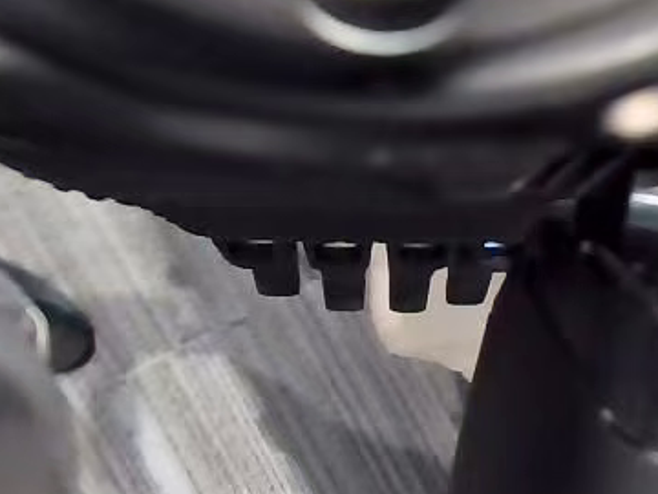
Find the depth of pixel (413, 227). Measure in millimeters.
Roughly 68 millimeters.

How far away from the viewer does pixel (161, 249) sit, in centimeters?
Roughly 56.4 centimeters.

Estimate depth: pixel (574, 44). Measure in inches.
Roughly 1.9 inches.

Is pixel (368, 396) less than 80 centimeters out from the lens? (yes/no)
Yes.

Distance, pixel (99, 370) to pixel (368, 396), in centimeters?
Roughly 26.3 centimeters.

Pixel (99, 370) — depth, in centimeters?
Roughly 52.6 centimeters.

